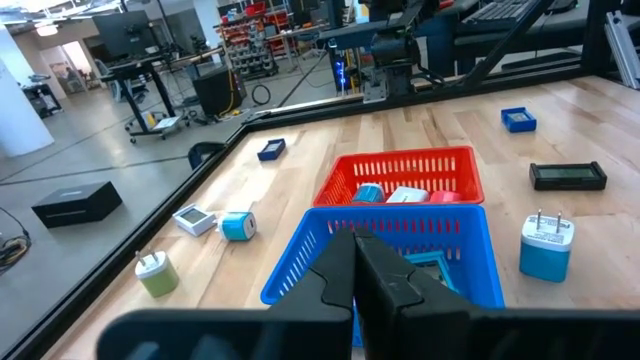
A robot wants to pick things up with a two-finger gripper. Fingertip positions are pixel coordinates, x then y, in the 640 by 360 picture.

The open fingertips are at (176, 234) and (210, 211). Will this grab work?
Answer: Yes

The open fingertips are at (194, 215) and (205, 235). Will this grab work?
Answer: No

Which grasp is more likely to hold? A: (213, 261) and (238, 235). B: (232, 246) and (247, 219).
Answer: B

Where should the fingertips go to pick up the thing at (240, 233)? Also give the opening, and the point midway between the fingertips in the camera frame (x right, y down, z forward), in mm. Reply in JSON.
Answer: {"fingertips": [[214, 232], [263, 233]], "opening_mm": 70, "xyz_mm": [-103, 61, 391]}

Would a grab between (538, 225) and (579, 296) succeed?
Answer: Yes

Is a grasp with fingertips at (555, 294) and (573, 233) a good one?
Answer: Yes

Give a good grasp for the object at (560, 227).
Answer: [[505, 248], [586, 264]]

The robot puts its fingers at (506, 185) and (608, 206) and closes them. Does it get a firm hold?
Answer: No

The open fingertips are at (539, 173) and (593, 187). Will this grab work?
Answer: No

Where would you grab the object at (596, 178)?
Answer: [[524, 179], [609, 180]]

